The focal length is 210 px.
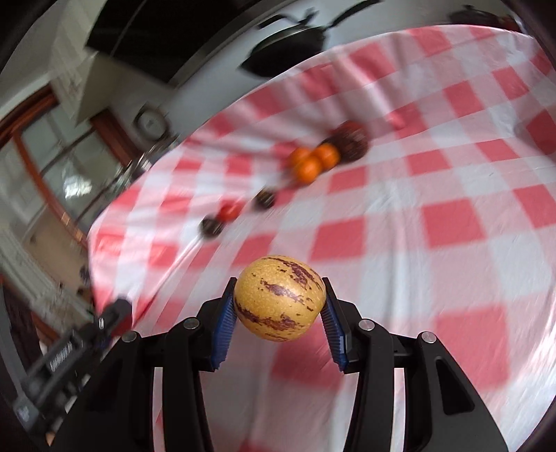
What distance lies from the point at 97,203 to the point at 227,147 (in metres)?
1.491

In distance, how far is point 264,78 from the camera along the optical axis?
55.8cm

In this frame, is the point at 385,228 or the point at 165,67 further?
the point at 165,67

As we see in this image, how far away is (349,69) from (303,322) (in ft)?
1.086

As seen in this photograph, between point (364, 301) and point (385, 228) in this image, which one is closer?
point (364, 301)

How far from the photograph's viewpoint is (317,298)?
0.308 feet

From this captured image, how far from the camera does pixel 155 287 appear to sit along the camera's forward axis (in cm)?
32.7

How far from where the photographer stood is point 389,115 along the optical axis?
0.274 meters

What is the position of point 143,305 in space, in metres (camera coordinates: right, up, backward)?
(-0.239, -0.131, -0.307)

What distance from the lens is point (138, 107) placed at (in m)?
1.078

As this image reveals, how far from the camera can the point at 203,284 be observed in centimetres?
28.0

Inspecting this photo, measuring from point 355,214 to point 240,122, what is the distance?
0.965 feet

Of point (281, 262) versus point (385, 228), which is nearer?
point (281, 262)

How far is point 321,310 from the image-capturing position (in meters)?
0.103

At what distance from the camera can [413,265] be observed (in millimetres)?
143

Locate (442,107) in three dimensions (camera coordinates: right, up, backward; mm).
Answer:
(258, 195, -220)

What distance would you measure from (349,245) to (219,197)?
11.41 inches

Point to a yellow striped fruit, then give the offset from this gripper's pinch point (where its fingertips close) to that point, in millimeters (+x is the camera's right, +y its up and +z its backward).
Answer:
(279, 297), offset (-1, 8, 41)
